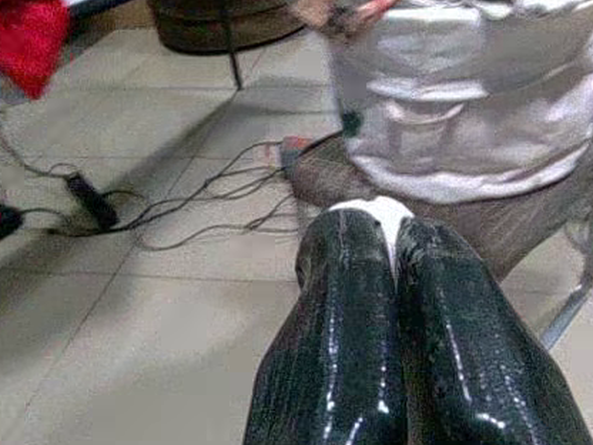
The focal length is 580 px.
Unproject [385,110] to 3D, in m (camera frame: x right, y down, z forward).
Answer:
(0.109, -0.137, 0.686)

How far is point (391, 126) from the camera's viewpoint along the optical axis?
2.273ft

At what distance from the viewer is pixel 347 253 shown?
0.080m

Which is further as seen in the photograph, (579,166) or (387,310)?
(579,166)

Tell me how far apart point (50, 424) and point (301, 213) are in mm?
543

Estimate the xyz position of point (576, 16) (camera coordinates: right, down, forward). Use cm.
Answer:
(28.9, -21.3, 55.8)

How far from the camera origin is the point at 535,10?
54.3 cm

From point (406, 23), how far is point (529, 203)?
26.9 cm

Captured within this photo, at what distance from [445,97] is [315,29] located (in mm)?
173

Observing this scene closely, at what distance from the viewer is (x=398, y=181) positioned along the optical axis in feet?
2.365

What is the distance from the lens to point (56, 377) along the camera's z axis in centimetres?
107.7

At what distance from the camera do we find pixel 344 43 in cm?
65.7

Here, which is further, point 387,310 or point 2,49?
point 2,49

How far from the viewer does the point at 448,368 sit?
0.202 ft

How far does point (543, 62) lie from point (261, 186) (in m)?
0.918

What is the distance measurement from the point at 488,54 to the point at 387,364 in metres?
0.601

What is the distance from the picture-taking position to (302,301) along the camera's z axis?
0.074 metres

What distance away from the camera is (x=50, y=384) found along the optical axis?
106.5cm

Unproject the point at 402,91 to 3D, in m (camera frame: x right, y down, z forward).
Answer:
(0.124, -0.153, 0.655)

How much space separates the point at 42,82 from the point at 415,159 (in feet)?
1.479
